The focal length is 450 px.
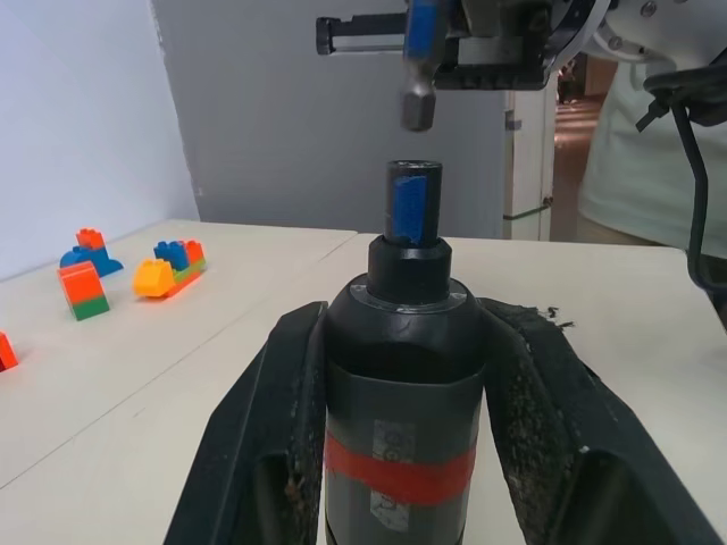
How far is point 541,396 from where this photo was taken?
6.4 centimetres

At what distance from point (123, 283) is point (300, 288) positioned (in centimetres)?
22.6

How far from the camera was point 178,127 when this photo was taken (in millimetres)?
796

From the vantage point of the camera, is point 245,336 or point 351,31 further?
point 245,336

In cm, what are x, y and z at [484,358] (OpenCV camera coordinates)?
(2.3, 1.5, 8.4)

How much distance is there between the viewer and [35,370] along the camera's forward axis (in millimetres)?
361

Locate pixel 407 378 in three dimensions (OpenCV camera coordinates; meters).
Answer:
(0.008, 0.018, 0.079)

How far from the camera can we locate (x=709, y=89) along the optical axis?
0.214 metres

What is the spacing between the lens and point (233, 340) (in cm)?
38.0

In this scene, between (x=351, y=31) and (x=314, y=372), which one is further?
(x=351, y=31)

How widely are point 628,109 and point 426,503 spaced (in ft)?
2.585

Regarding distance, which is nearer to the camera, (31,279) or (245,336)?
(245,336)

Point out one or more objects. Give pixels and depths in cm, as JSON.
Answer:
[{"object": "electric screwdriver", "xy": [406, 342], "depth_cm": 7.8}]

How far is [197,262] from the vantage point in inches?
20.35

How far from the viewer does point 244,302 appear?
1.459 feet

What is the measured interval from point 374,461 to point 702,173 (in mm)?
270

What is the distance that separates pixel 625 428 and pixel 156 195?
0.830 m

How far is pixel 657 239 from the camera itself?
724mm
